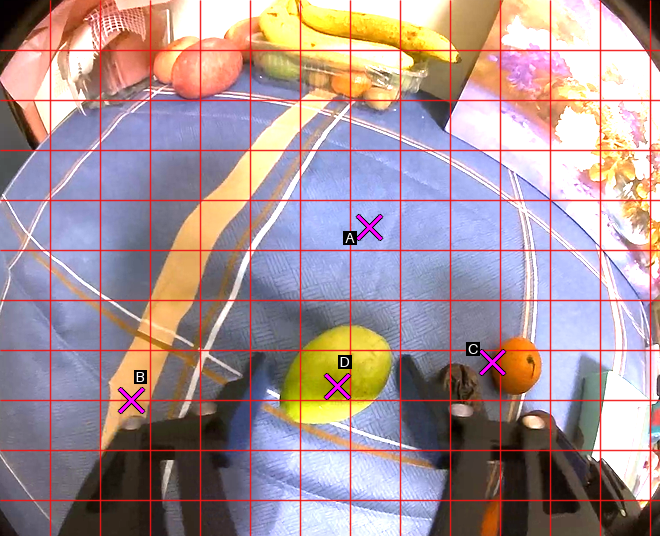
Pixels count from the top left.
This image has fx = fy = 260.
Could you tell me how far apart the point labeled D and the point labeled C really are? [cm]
11.2 centimetres
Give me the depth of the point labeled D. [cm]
9.3 centimetres
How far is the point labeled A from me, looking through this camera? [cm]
16.2 centimetres
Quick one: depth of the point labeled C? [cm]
13.7 centimetres
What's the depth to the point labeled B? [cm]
9.6 centimetres
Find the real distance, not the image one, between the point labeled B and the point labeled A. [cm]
17.3 centimetres
